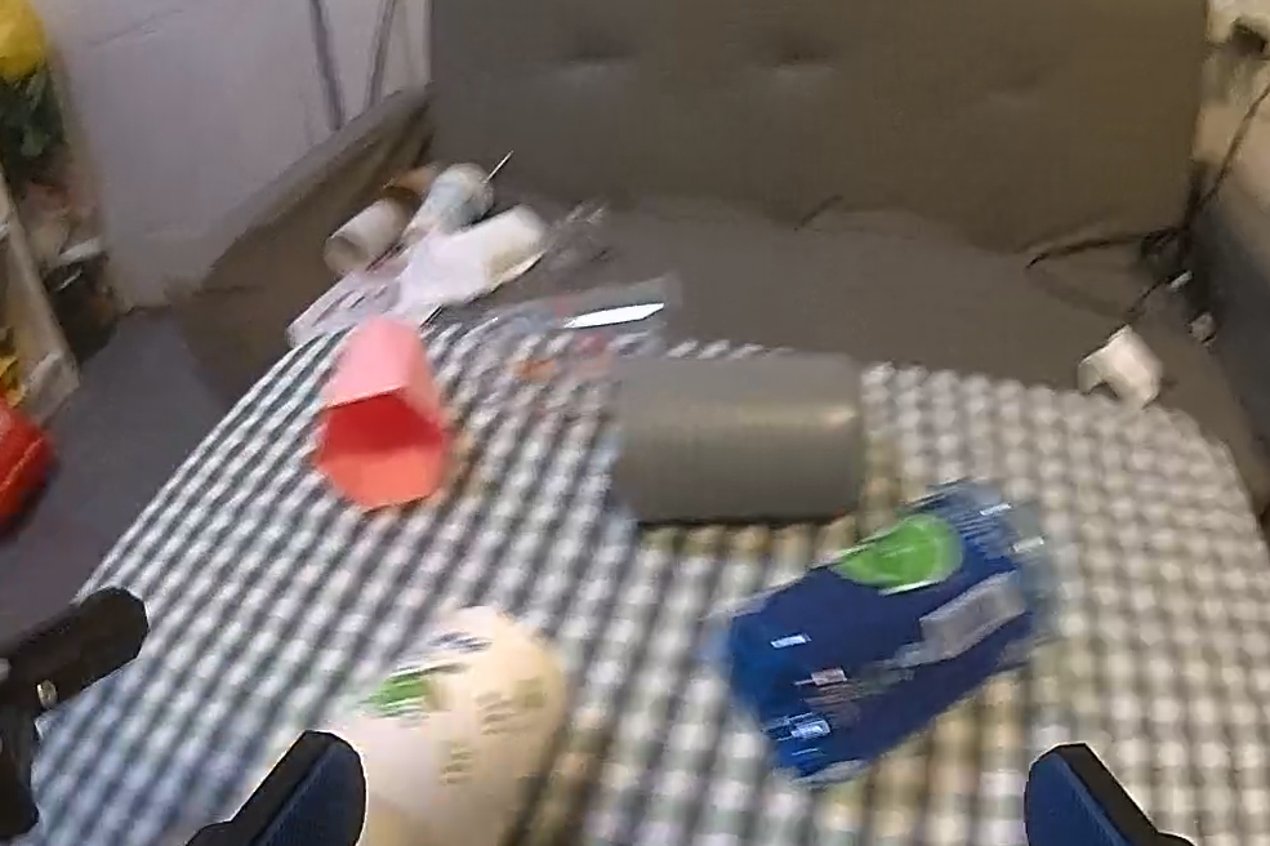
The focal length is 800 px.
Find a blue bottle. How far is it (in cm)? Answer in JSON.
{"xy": [852, 657], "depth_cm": 22.3}
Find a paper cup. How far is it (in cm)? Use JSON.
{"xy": [451, 738], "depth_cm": 20.8}
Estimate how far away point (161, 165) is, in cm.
136.6
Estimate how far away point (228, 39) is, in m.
1.145
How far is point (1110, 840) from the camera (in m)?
0.080
